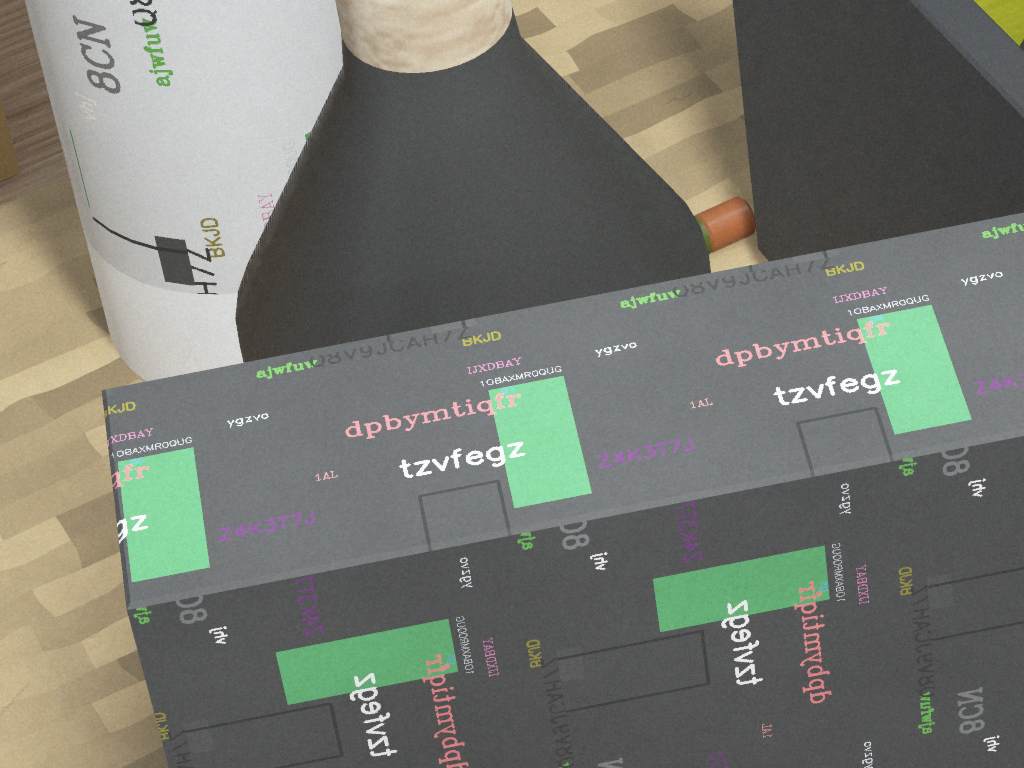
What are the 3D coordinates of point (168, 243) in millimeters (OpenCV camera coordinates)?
(-88, -36, 1032)

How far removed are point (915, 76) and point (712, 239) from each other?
0.551ft

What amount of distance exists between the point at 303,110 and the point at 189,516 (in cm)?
39.5

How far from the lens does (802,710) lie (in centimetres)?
65.1

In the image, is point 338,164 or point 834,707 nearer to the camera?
point 834,707

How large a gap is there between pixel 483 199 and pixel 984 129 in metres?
0.230

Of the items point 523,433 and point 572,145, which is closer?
point 523,433

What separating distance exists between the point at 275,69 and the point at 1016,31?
7.87 inches

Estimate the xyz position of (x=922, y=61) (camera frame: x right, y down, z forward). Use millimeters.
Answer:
(93, -73, 915)

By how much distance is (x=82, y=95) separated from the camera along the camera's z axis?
1.009 meters

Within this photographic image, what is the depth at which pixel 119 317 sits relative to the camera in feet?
3.509

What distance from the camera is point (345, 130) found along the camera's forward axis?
70.1cm

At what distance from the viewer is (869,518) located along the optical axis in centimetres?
62.4

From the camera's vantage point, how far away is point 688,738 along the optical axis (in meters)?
0.651

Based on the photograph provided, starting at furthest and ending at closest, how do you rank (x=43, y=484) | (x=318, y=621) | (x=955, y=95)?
(x=43, y=484), (x=955, y=95), (x=318, y=621)

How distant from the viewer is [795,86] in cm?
99.9

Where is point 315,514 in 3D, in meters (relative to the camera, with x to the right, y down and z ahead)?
(-0.030, 0.020, 0.622)

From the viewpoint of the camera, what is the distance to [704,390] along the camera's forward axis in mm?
632

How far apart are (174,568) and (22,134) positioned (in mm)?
1965

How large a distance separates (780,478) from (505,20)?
0.378 ft

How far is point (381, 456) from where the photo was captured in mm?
629

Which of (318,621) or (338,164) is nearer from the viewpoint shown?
(318,621)

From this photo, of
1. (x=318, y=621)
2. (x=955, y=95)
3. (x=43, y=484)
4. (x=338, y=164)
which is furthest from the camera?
(x=43, y=484)
